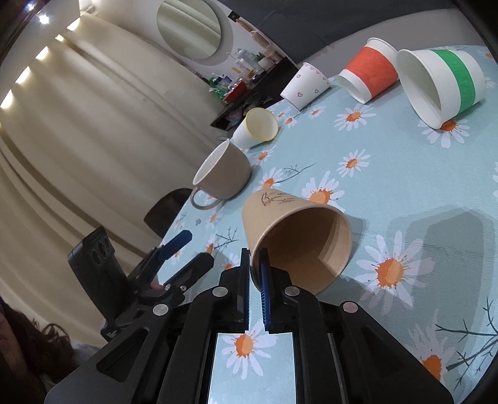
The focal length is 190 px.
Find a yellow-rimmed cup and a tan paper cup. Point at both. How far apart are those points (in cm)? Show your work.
Yellow-rimmed cup: at (258, 128), depth ~ 35.1 cm
Tan paper cup: at (307, 236), depth ~ 15.4 cm
Difference across the image ~ 18.0 cm
Depth difference = 35.1 - 15.4 = 19.7 cm
Total distance = sqrt(difference across the image**2 + depth difference**2) = sqrt(18.0**2 + 19.7**2) = 26.7 cm
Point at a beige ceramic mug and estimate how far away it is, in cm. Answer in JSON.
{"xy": [223, 173], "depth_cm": 29.4}
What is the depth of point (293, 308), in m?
0.07
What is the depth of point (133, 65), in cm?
92.9
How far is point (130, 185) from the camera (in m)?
1.11
